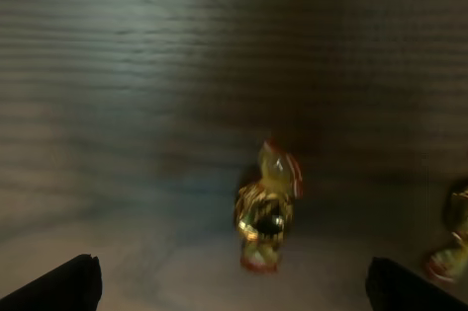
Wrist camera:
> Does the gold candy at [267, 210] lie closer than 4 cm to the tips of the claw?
Yep.
